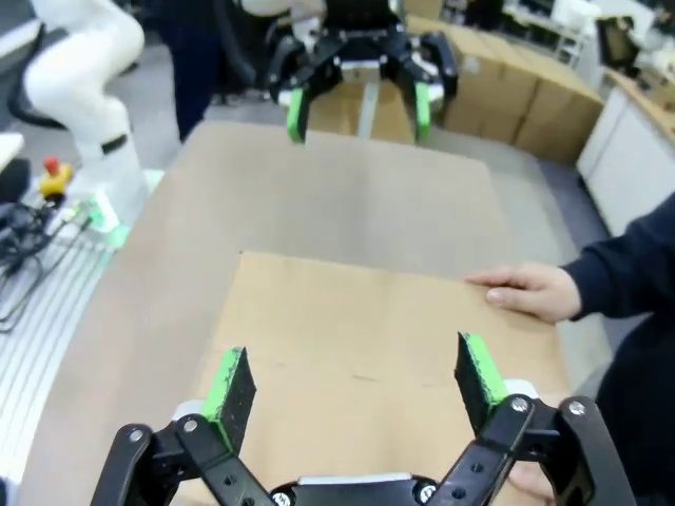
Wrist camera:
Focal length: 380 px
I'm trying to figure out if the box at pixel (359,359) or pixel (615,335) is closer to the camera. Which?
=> I'd say the box at pixel (359,359).
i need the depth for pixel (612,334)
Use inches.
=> 60.7 inches, roughly.
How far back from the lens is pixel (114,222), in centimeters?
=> Maybe 66.2 centimeters.
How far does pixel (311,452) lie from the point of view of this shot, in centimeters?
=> Somewhere near 26.2 centimeters.
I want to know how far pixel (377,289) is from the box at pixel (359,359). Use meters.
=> The distance is about 0.080 meters.
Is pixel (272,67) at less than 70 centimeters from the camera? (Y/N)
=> Y
